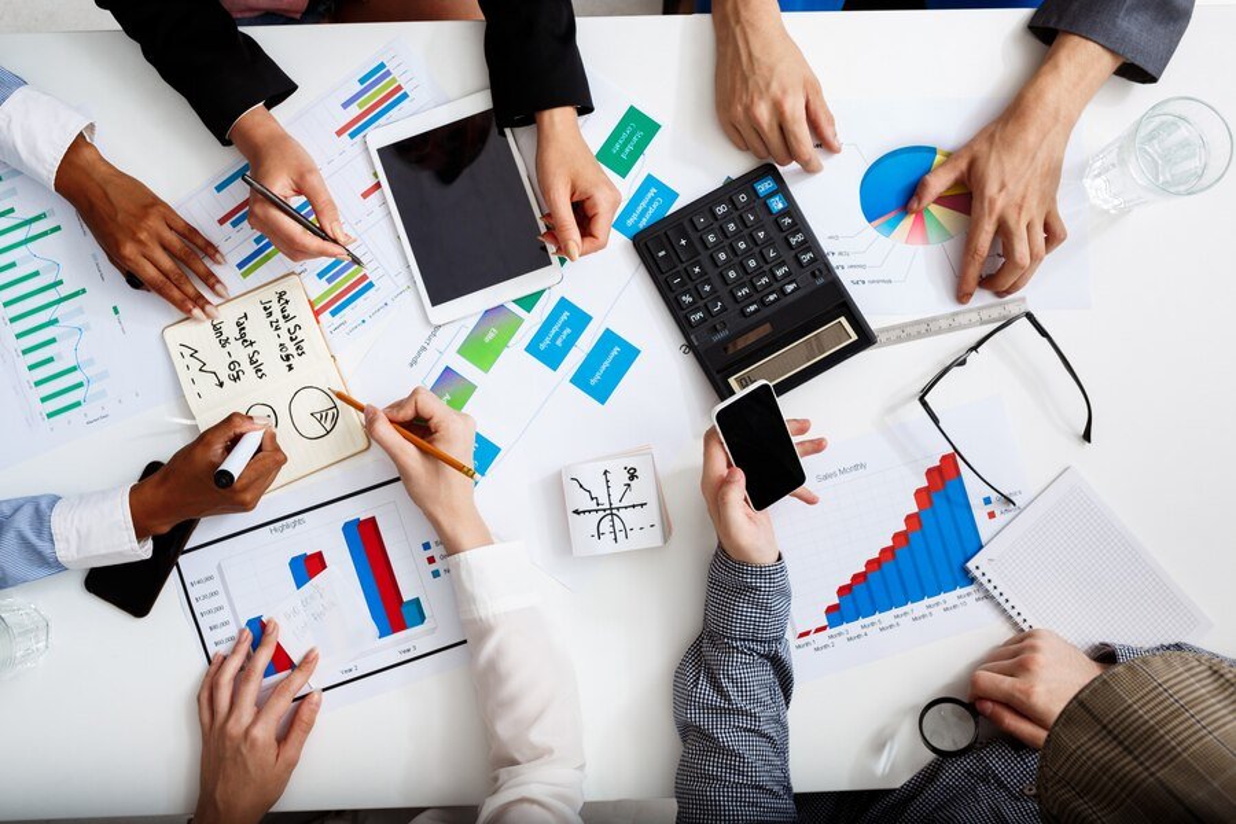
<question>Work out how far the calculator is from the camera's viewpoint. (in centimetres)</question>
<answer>approximately 90.3 cm</answer>
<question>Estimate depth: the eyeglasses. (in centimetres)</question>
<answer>approximately 91.6 cm</answer>
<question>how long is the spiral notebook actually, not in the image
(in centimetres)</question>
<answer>approximately 21.8 cm</answer>
